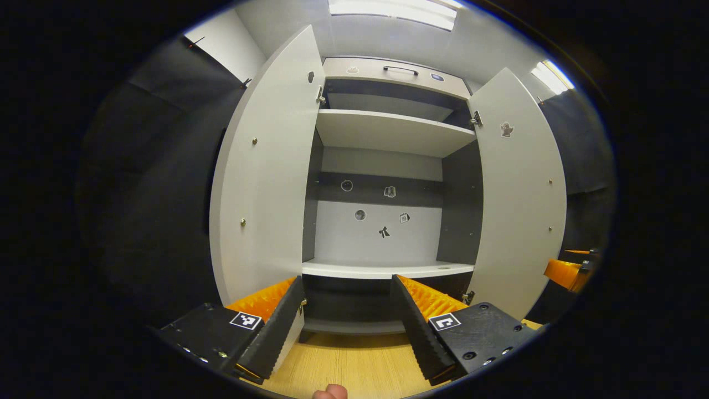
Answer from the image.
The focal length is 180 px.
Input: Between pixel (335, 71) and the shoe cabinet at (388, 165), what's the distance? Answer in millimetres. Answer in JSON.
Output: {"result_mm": 423}
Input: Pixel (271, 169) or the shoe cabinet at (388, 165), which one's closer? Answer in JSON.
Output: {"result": "pixel (271, 169)"}
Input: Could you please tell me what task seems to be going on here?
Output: Opening or closing a cabinet
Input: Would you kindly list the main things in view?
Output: A cabinet with two open doors, shelves, a drawer with a dark handle and some stickers, along with black and orange gripper fingers and a fingertip.
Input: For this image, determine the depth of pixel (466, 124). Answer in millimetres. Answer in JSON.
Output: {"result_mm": 424}
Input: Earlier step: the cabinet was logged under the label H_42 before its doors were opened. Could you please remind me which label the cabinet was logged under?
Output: H_42
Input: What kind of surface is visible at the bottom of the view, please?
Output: A light wooden surface
